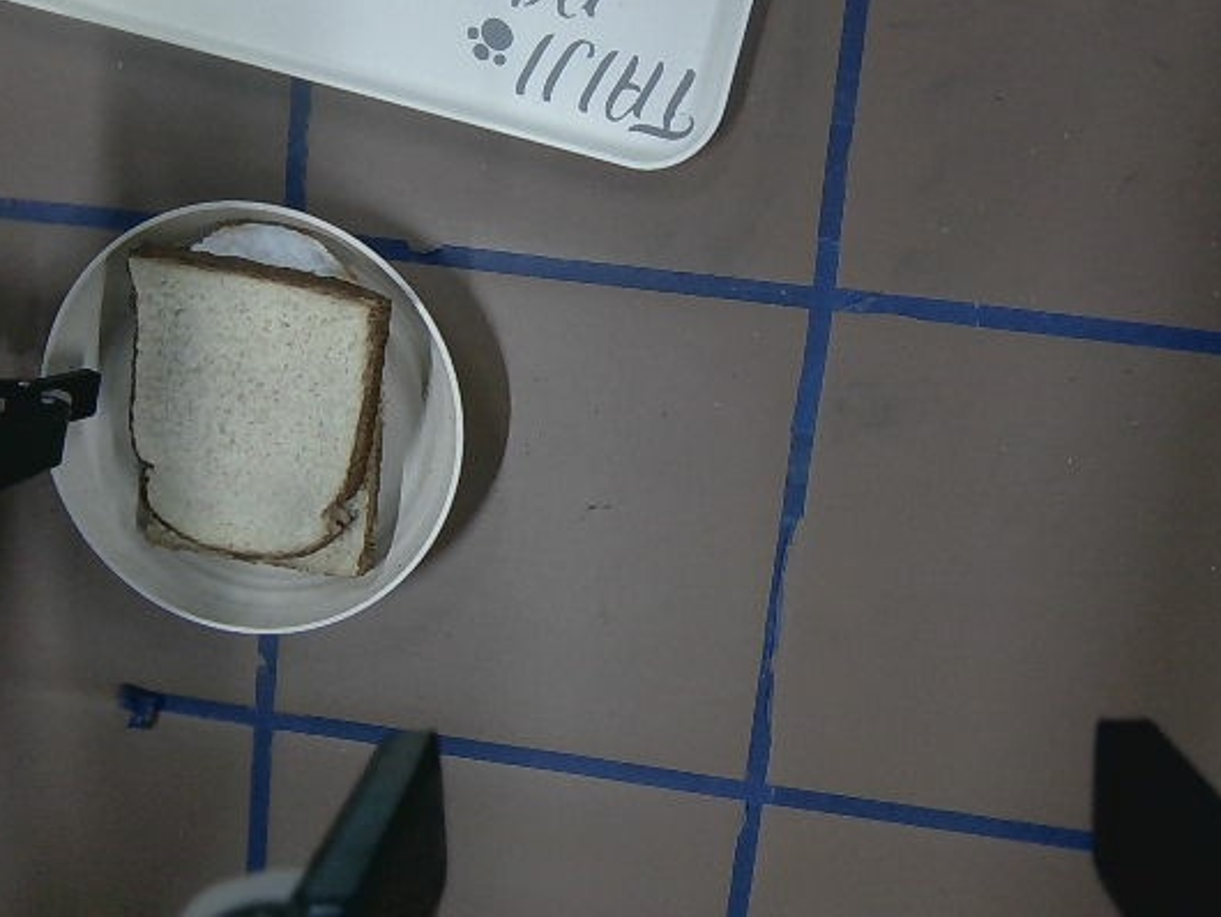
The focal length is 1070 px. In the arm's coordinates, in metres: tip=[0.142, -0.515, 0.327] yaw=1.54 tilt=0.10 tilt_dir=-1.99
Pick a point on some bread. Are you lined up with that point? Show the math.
Bread: at (259, 358)
Spot straight below the gripper: (775, 435)
Offset right in the picture: about -0.221 m
Offset up in the picture: about 0.042 m
Picture right, in the arm's axes = (cos(yaw), sin(yaw)) = (cos(1.54), sin(1.54)) = (0.031, 1.000)
Picture up, in the arm's axes = (-sin(yaw), cos(yaw)) = (-1.000, 0.031)
Move = offset right * picture right + offset up * picture up = -0.221 * (0.031, 1.000) + 0.042 * (-1.000, 0.031) = (-0.049, -0.220) m
Target = tip + move = (0.142, -0.515) + (-0.049, -0.220) = (0.093, -0.735) m
Length of the move = sqrt((-0.049)^2 + (-0.220)^2) = 0.225 m
Lined up (within 0.02 m)? 0.225 >= 0.02, so no
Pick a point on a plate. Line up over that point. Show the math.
Plate: at (220, 593)
Spot straight below the gripper: (775, 435)
Offset right in the picture: about -0.264 m
Offset up in the picture: about -0.071 m
Picture right, in the arm's axes = (cos(yaw), sin(yaw)) = (cos(1.54), sin(1.54)) = (0.031, 1.000)
Picture up, in the arm's axes = (-sin(yaw), cos(yaw)) = (-1.000, 0.031)
Move = offset right * picture right + offset up * picture up = -0.264 * (0.031, 1.000) + (-0.071) * (-1.000, 0.031) = (0.063, -0.266) m
Target = tip + move = (0.142, -0.515) + (0.063, -0.266) = (0.205, -0.781) m
Length of the move = sqrt(0.063^2 + (-0.266)^2) = 0.273 m
Lined up before moving (within 0.02 m)? 0.273 >= 0.02, so no
